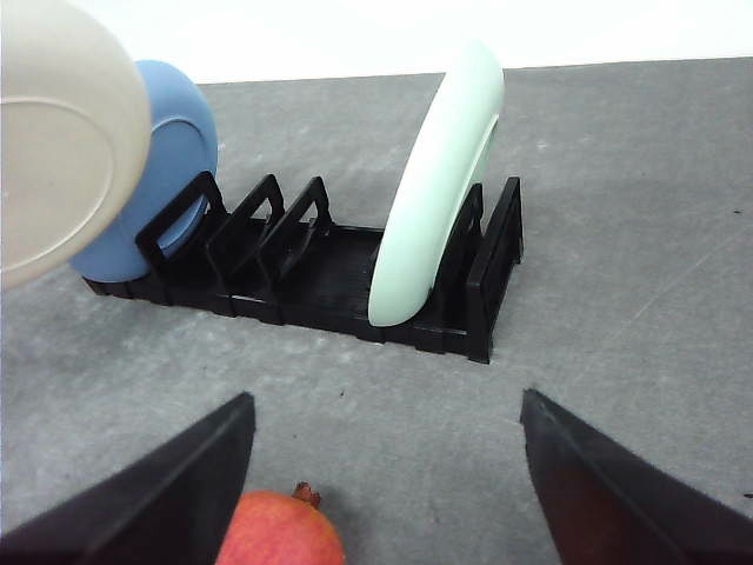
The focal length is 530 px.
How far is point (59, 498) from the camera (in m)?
0.366
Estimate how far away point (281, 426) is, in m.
0.372
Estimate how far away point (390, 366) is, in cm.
38.9
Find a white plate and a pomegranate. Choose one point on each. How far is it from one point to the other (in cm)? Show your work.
White plate: pixel (445, 165), depth ~ 27.7 cm
Pomegranate: pixel (275, 529), depth ~ 25.0 cm
Offset across the image ~ 19.5 cm
Depth offset = 27.7 - 25.0 = 2.7 cm
Distance = sqrt(offset across the image**2 + depth offset**2) = sqrt(19.5**2 + 2.7**2) = 19.7 cm
